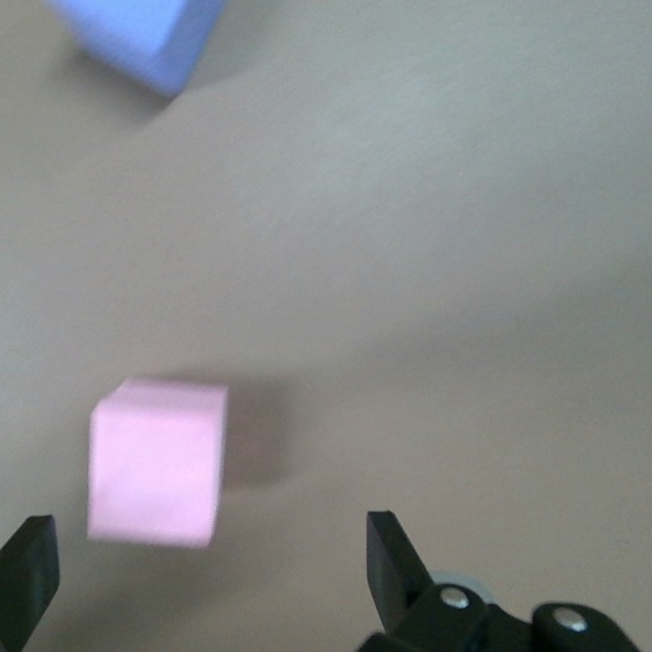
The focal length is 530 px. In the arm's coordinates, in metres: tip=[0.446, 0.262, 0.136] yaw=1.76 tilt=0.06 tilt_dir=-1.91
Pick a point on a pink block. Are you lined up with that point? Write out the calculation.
Pink block: pixel (156, 438)
Spot straight below the gripper: (241, 411)
Error right in the image ≈ -0.035 m
Error up in the image ≈ 0.003 m
Image right, in the arm's axes = (cos(yaw), sin(yaw)) = (cos(1.76), sin(1.76)) = (-0.188, 0.982)
Image up, in the arm's axes = (-sin(yaw), cos(yaw)) = (-0.982, -0.188)
Move = error right × image right + error up × image up = -0.035 × (-0.188, 0.982) + 0.003 × (-0.982, -0.188) = (0.004, -0.035) m
New position = tip + move = (0.446, 0.262) + (0.004, -0.035) = (0.450, 0.227) m
Distance to move = √(0.004² + (-0.035)²) = 0.035 m
Lined up (within 0.02 m)? 0.035 ≥ 0.02, so no
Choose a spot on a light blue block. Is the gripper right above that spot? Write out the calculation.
Light blue block: pixel (151, 40)
Spot straight below the gripper: (241, 411)
Error right in the image ≈ -0.035 m
Error up in the image ≈ 0.181 m
Image right, in the arm's axes = (cos(yaw), sin(yaw)) = (cos(1.76), sin(1.76)) = (-0.188, 0.982)
Image up, in the arm's axes = (-sin(yaw), cos(yaw)) = (-0.982, -0.188)
Move = error right × image right + error up × image up = -0.035 × (-0.188, 0.982) + 0.181 × (-0.982, -0.188) = (-0.171, -0.068) m
New position = tip + move = (0.446, 0.262) + (-0.171, -0.068) = (0.275, 0.194) m
Distance to move = √((-0.171)² + (-0.068)²) = 0.184 m
Lined up (within 0.02 m)? 0.184 ≥ 0.02, so no
